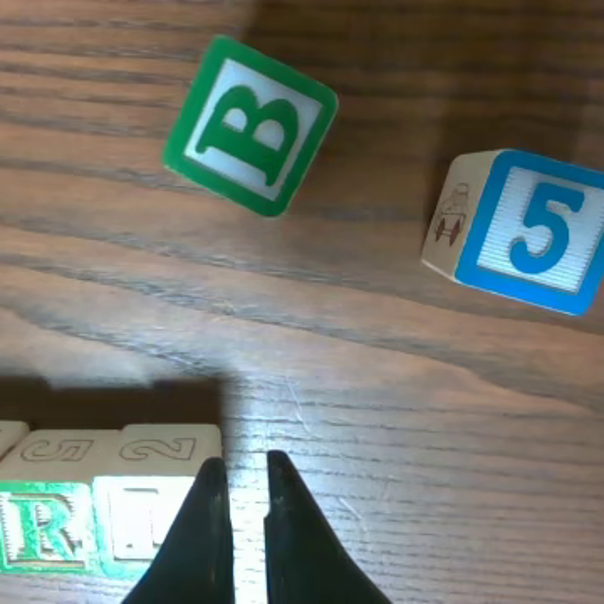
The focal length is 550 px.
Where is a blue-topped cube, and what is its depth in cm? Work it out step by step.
Location: (531, 210)
Endpoints: (507, 296), (547, 158)
Size in pixels = √((547 − 507)² + (296 − 158)²) = 144 px
Physical size ≈ 3.0 cm
Depth = focal length × physical size / size in pixels = 550 × 3.0 / 144 = 11.5 cm
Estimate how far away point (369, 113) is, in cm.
14.2
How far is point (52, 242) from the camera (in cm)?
15.8
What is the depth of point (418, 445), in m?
0.159
